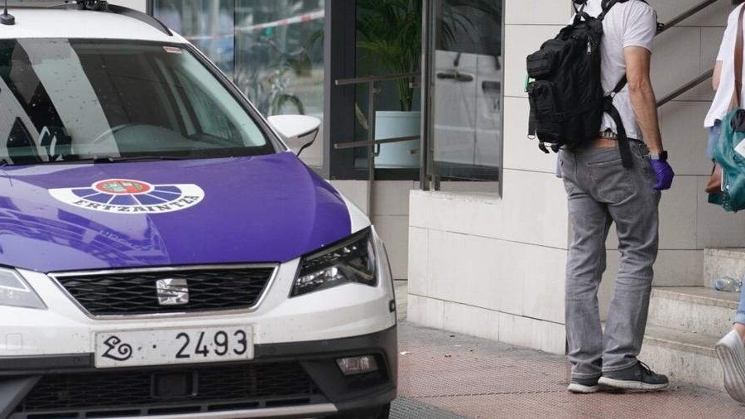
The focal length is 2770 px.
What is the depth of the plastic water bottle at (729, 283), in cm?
1466.9
